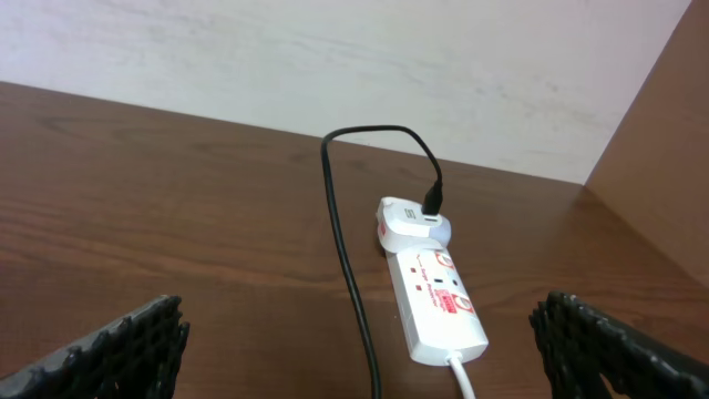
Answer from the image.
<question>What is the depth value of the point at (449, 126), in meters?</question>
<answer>0.625 meters</answer>
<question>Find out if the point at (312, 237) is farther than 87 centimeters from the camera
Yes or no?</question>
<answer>No</answer>
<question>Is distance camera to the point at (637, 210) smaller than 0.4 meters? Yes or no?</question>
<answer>No</answer>
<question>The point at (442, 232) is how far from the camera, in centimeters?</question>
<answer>37.0 centimeters</answer>
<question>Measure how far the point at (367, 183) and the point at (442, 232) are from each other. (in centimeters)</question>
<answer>17.5 centimeters</answer>
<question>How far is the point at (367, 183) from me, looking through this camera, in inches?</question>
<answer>20.5 inches</answer>
